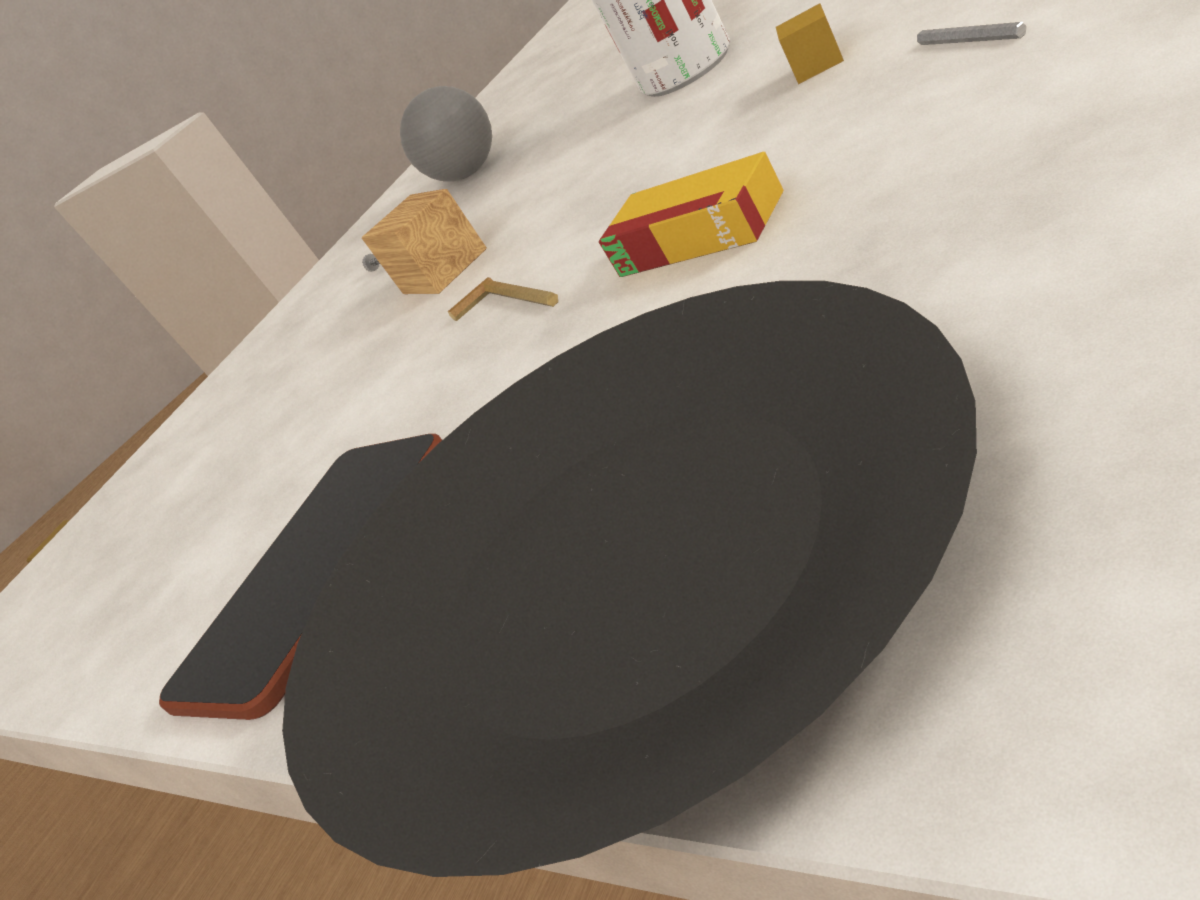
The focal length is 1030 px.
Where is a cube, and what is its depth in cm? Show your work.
Location: (809, 43)
Opposite edges: (797, 16), (821, 71)
Size in the image = √((821 - 797)² + (71 - 16)²) = 60 px
Physical size ≈ 3.1 cm
Depth = focal length · physical size / size in the image = 1030 · 3.1 / 60 = 53.2 cm
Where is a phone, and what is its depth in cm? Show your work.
Location: (286, 589)
Opposite edges: (204, 716), (417, 436)
Size in the image = √((417 - 204)² + (716 - 436)²) = 352 px
Physical size ≈ 14.2 cm
Depth = focal length · physical size / size in the image = 1030 · 14.2 / 352 = 41.6 cm
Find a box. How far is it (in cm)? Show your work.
Location: (693, 216)
Opposite edges: (601, 247), (783, 189)
Size in the image = √((783 - 601)² + (247 - 189)²) = 191 px
Physical size ≈ 8.5 cm
Depth = focal length · physical size / size in the image = 1030 · 8.5 / 191 = 45.8 cm
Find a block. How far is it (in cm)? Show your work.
Location: (425, 242)
Opposite edges: (387, 271), (463, 215)
Size in the image = √((463 - 387)² + (271 - 215)²) = 94 px
Physical size ≈ 5.8 cm
Depth = focal length · physical size / size in the image = 1030 · 5.8 / 94 = 63.6 cm
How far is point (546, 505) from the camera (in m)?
0.36
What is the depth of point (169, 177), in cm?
159.5
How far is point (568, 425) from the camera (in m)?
0.39
